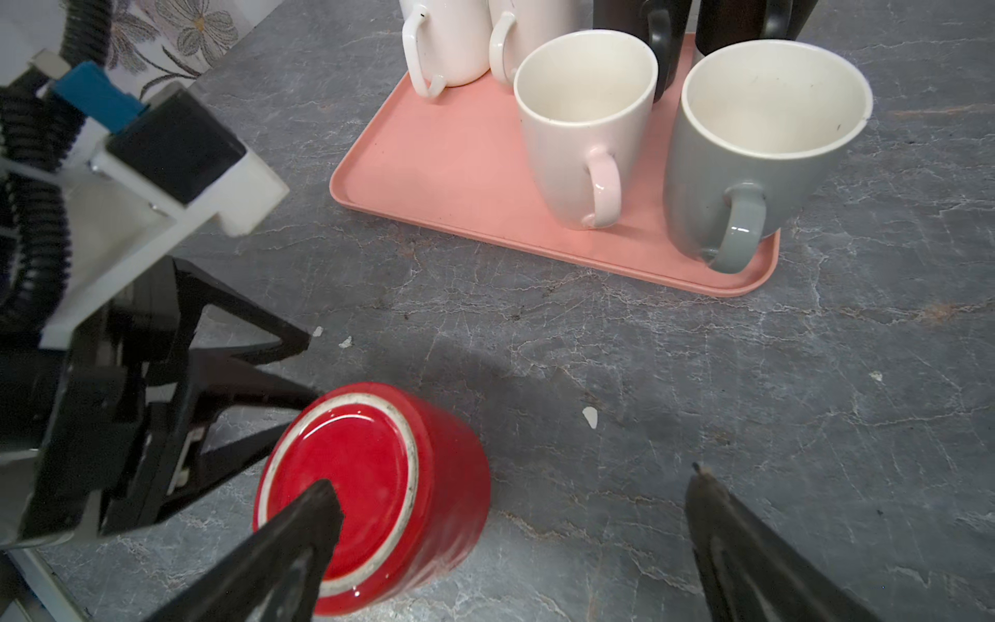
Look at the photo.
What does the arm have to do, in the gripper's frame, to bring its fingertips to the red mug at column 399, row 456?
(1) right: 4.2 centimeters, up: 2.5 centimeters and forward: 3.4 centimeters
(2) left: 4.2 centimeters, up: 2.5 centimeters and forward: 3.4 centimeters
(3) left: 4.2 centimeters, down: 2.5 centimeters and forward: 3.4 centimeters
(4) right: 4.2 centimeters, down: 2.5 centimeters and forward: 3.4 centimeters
(3)
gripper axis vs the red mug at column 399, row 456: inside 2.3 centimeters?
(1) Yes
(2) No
(2)
